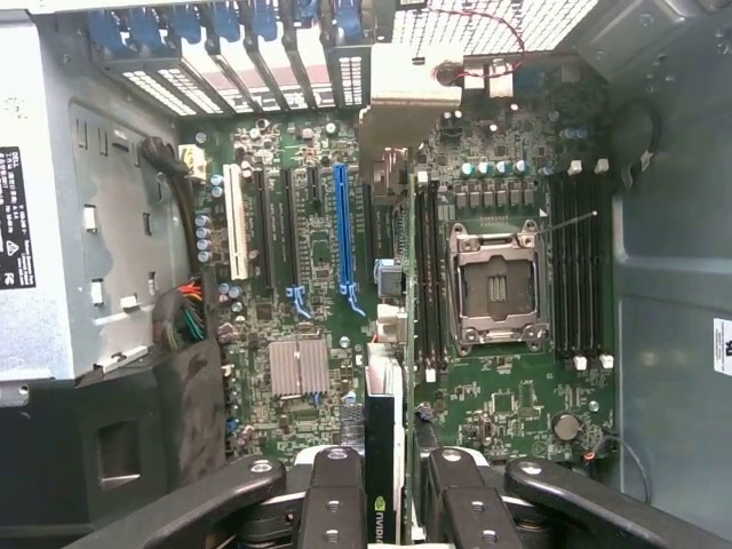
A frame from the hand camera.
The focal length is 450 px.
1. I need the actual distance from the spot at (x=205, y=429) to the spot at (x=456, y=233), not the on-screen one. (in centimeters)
22.6
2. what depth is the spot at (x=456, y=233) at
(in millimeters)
346
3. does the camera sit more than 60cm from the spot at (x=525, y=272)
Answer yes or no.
no
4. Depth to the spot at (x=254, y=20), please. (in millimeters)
223
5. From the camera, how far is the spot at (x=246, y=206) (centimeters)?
34.5
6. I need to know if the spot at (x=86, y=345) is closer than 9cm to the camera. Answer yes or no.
no
